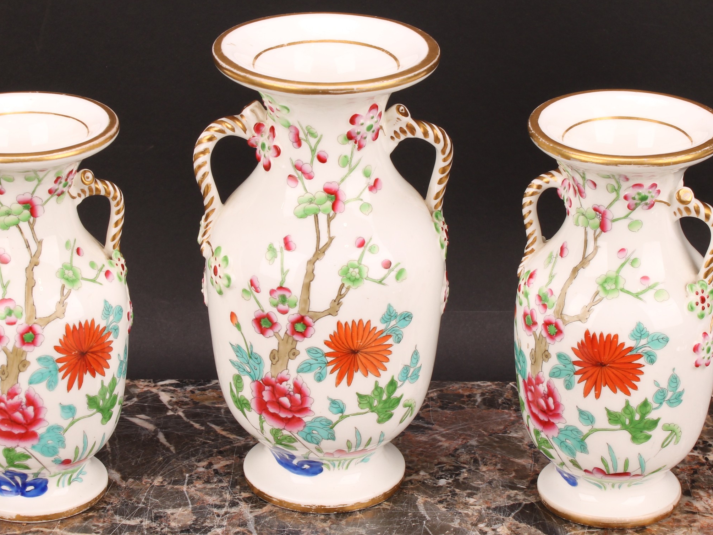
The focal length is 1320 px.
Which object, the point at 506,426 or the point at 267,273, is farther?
the point at 506,426

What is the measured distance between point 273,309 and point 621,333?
658 millimetres

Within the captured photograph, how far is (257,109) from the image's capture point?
101 inches

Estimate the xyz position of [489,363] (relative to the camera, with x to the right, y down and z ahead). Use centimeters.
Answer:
(36, 26, 354)

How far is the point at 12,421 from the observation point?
255 cm

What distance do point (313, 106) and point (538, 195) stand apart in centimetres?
50

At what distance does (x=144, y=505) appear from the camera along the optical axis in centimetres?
274

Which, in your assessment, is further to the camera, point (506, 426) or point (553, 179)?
point (506, 426)

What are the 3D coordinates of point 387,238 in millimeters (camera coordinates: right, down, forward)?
(58, -55, 2520)

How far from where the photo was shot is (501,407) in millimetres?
3160

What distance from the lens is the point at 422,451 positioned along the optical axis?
297cm

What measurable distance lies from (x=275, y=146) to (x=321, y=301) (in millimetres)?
315

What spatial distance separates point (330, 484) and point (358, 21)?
3.15ft

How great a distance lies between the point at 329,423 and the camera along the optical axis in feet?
8.63

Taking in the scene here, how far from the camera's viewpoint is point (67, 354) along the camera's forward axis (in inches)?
99.7

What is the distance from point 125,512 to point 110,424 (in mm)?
190

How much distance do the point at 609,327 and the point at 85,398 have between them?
1.03 meters

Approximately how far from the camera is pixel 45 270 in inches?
98.8

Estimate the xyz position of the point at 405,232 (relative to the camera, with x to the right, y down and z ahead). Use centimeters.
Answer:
(9, -7, 255)

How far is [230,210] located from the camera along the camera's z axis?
2.61 metres
